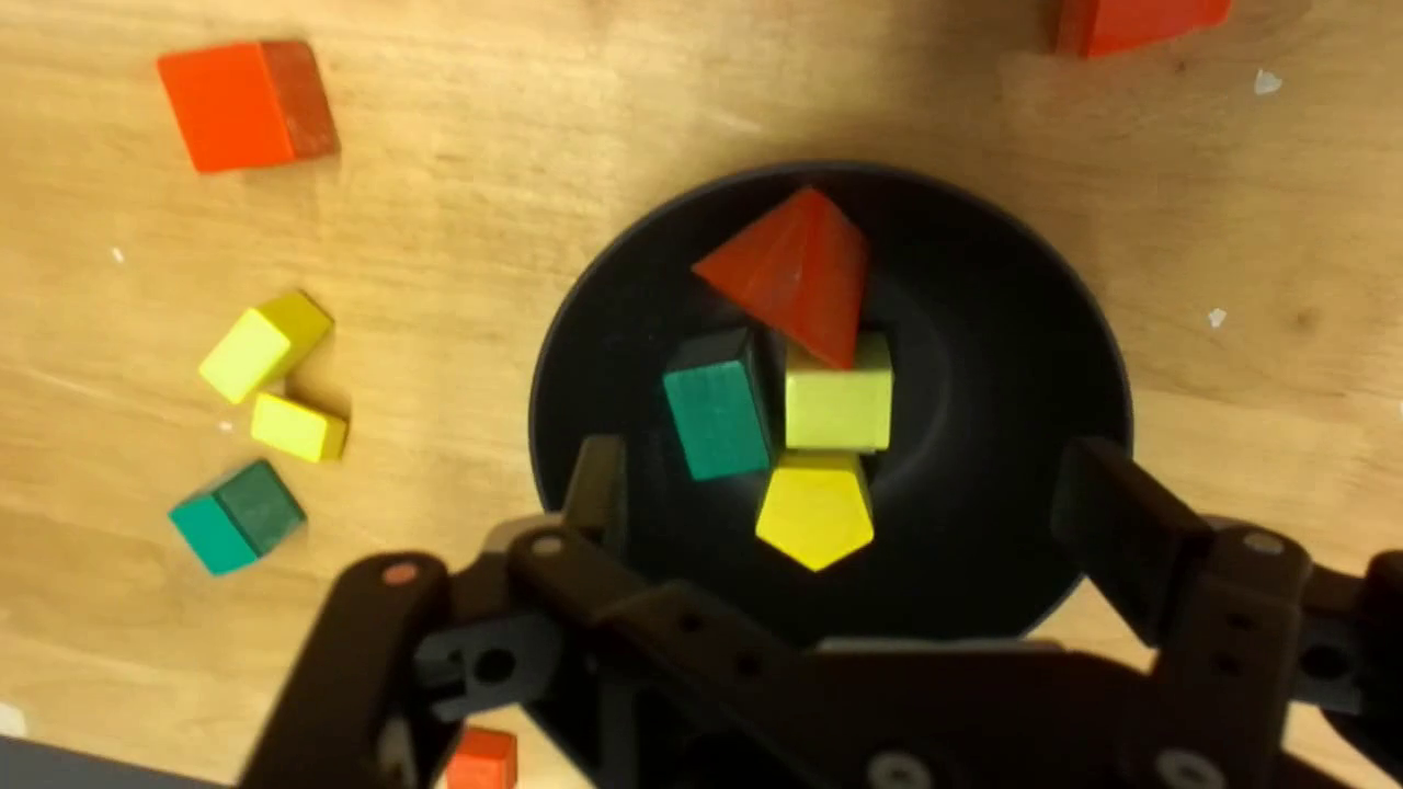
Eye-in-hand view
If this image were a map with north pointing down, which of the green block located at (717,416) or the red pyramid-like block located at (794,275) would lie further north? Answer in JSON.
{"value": "the green block"}
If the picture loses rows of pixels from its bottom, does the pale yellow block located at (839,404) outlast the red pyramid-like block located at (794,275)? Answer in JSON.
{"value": "no"}
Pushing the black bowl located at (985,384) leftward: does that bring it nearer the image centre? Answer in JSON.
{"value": "yes"}
